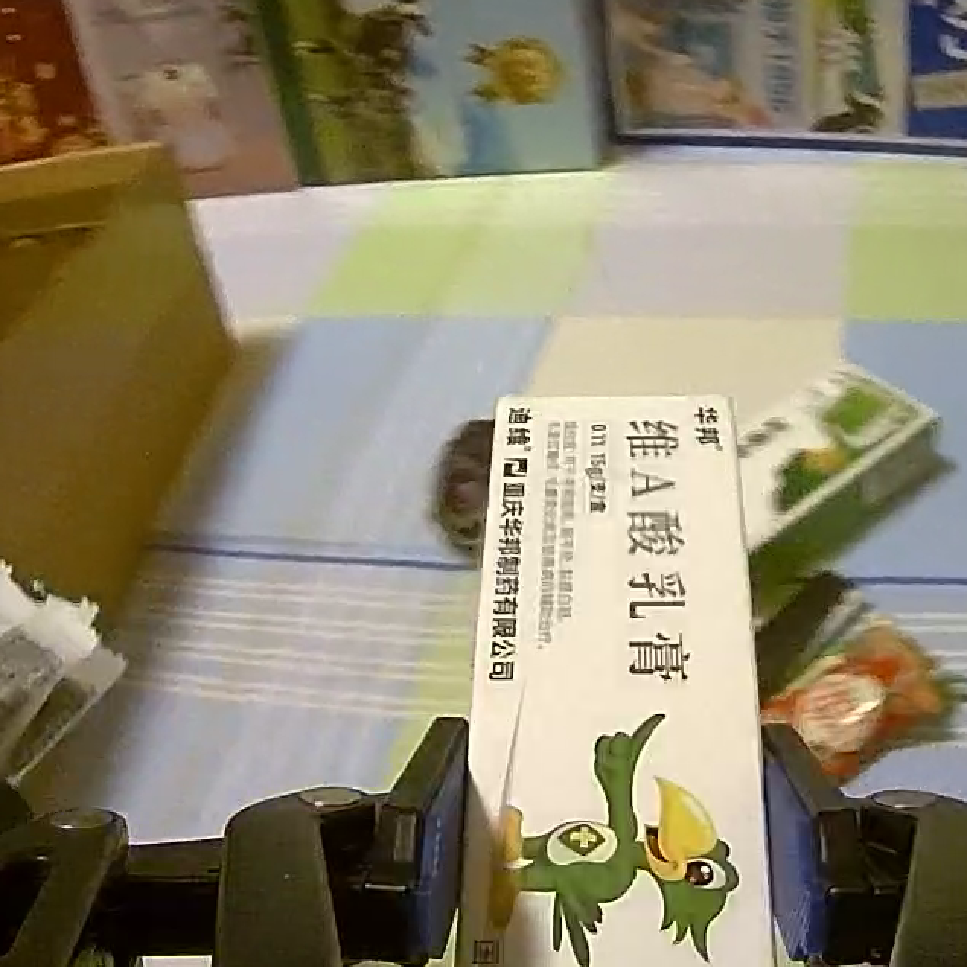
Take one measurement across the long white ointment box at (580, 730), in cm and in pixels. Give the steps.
Actual size ≈ 3.4 cm
Endpoints: (470, 731), (761, 729)
Size in pixels = sqrt((761 - 470)^2 + (731 - 729)^2) = 291 px
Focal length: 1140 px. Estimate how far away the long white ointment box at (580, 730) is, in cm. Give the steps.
Depth = focal length * actual size / size in pixels = 1140 * 3.4 / 291 = 13.3 cm
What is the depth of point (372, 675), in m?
0.421
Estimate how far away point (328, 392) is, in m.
0.555
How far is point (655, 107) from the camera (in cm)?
70.2
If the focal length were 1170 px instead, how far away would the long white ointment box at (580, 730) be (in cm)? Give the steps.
Depth = focal length * actual size / size in pixels = 1170 * 3.4 / 291 = 13.7 cm
